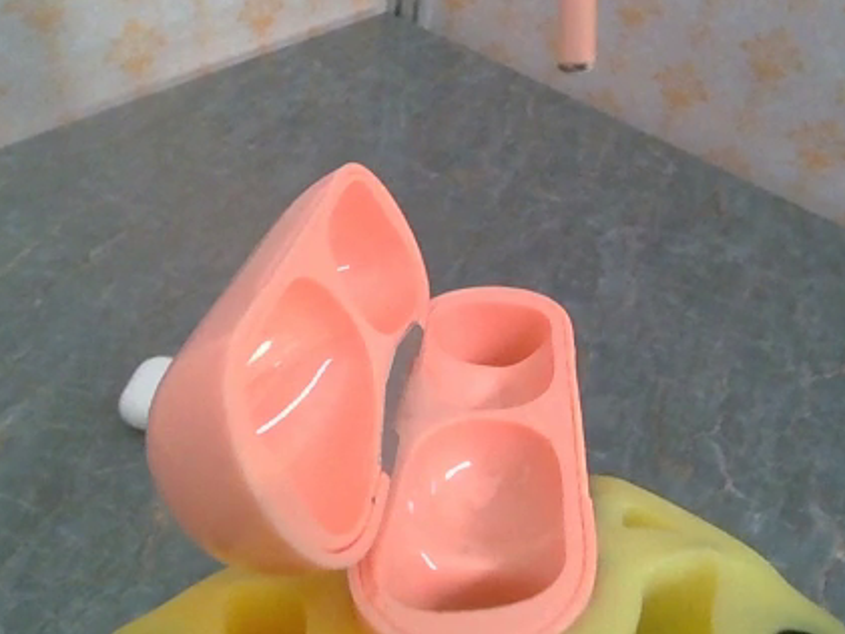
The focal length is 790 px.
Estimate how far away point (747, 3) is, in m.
0.705
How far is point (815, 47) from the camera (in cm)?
68.7
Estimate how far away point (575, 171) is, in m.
0.692
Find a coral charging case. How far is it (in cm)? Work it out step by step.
Position in the image: (466, 548)
Edge pixels: (213, 308), (593, 576)
Size in pixels = √((593 - 213)² + (576 - 308)²) = 465 px
True size ≈ 4.0 cm
Depth = focal length · true size / size in pixels = 790 · 4.0 / 465 = 6.8 cm
